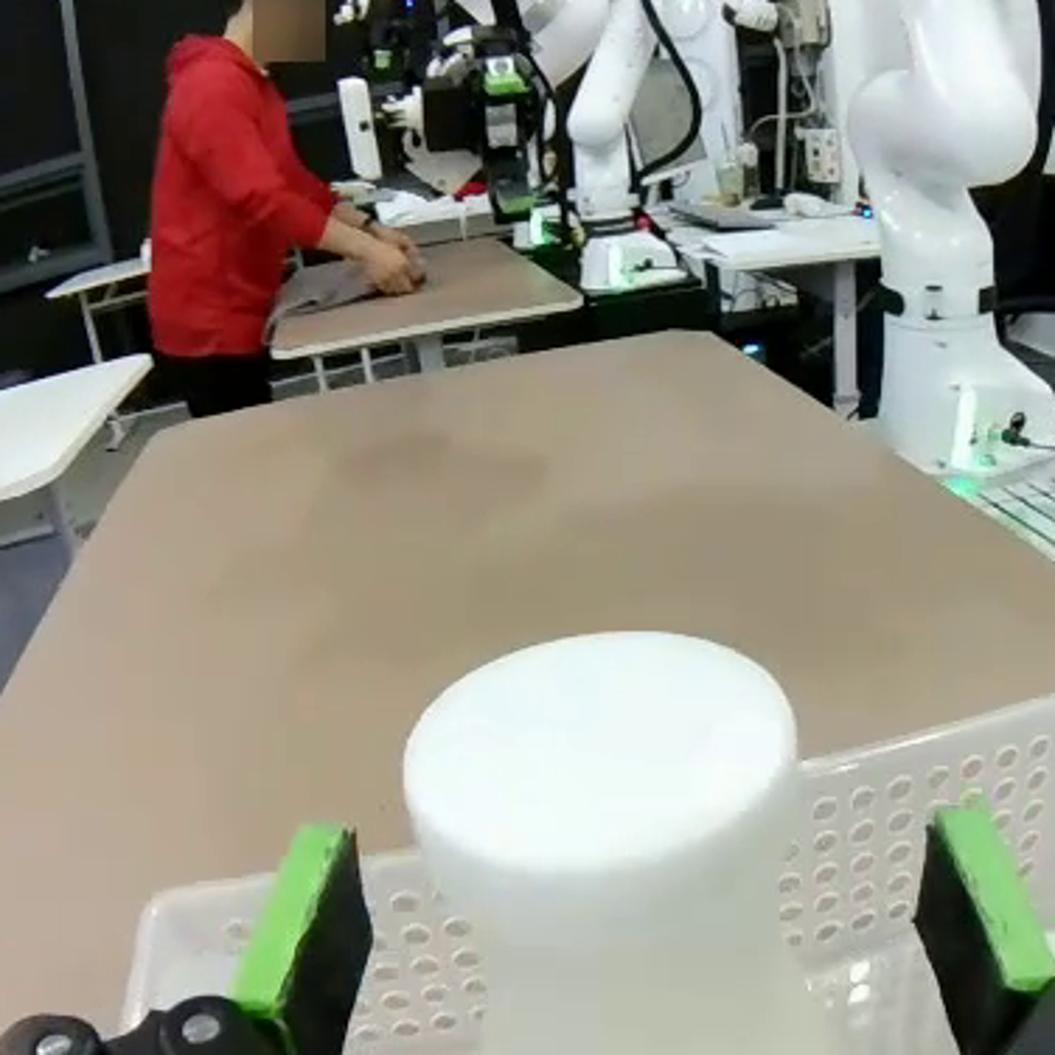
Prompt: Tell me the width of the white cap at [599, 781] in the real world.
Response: about 45 mm

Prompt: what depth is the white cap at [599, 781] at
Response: about 112 mm

